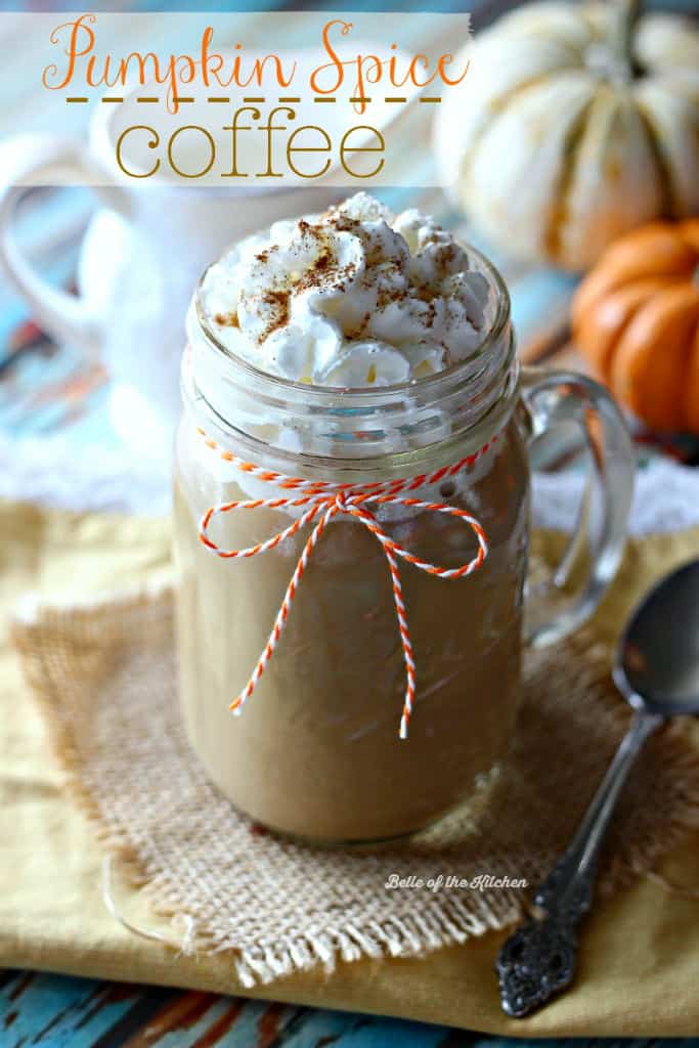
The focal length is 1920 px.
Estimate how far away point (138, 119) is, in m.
0.561
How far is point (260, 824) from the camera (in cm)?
49.6
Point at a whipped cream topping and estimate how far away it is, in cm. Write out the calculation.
Pixel: (349, 298)
Endpoints: (201, 300), (487, 296)
Apparent size = sqrt((487 - 201)^2 + (300 - 296)^2) = 286 px
True size: about 6.4 cm
Depth = focal length * true size / apparent size = 1920 * 6.4 / 286 = 43.0 cm
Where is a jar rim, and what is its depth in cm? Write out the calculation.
Pixel: (372, 392)
Endpoints: (232, 366), (507, 330)
Apparent size = sqrt((507 - 232)^2 + (366 - 330)^2) = 277 px
True size: about 6.1 cm
Depth = focal length * true size / apparent size = 1920 * 6.1 / 277 = 42.3 cm
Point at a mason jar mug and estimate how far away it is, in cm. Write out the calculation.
Pixel: (373, 575)
Endpoints: (271, 827), (493, 269)
Apparent size = sqrt((493 - 271)^2 + (827 - 269)^2) = 601 px
True size: about 14.0 cm
Depth = focal length * true size / apparent size = 1920 * 14.0 / 601 = 44.7 cm
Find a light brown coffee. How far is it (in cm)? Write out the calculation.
Pixel: (352, 658)
Endpoints: (199, 752), (525, 555)
Apparent size = sqrt((525 - 199)^2 + (752 - 555)^2) = 381 px
True size: about 9.2 cm
Depth = focal length * true size / apparent size = 1920 * 9.2 / 381 = 46.4 cm
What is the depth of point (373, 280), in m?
0.424
